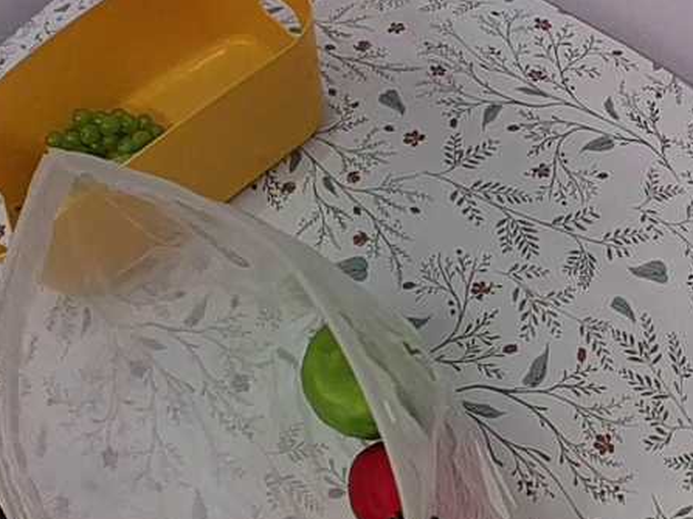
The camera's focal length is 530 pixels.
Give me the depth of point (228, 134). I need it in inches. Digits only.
14.0
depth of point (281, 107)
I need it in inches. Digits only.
14.7
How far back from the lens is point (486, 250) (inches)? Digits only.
14.7
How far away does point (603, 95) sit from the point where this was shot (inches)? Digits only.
16.4
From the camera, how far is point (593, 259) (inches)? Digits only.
14.0
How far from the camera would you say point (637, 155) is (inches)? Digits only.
15.2
